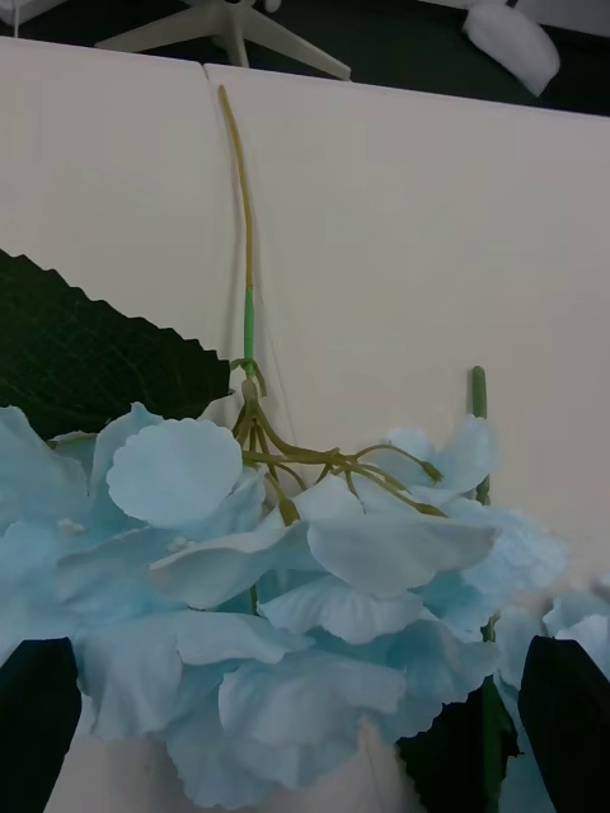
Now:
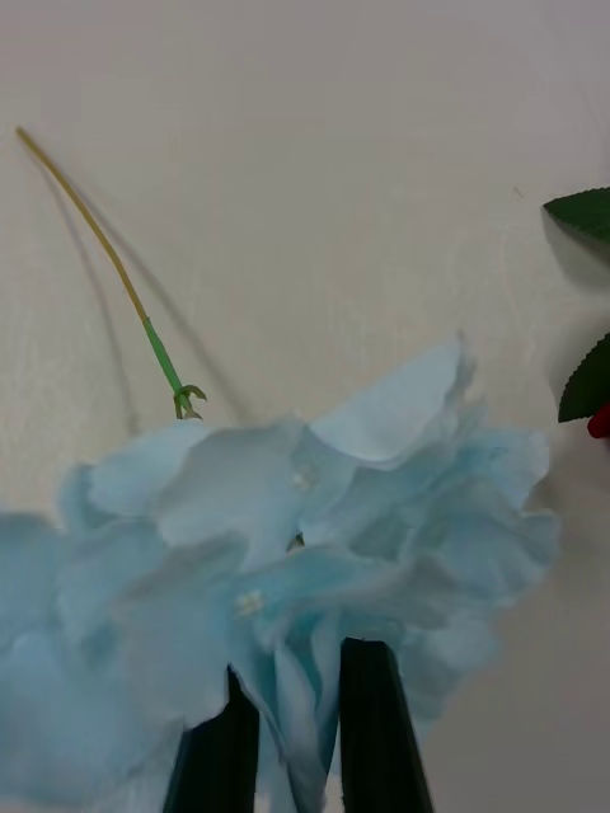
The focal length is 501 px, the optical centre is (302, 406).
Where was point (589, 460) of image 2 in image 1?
out of view
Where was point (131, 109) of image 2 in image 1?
out of view
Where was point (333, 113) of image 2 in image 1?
out of view
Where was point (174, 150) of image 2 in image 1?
out of view
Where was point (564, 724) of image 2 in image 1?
out of view
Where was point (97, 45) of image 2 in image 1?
out of view
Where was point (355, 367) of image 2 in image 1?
out of view
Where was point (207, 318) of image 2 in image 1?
out of view
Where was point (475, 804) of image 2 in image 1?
out of view
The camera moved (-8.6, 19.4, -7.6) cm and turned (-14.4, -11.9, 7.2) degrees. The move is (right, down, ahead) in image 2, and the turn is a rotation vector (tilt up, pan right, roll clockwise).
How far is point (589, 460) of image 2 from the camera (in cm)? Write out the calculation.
Same point in image 1: out of view, so can't triangulate
Estimated depth ≈ 22.2 cm
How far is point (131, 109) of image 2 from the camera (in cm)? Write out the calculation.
Same point in image 1: out of view, so can't triangulate
Estimated depth ≈ 23.6 cm
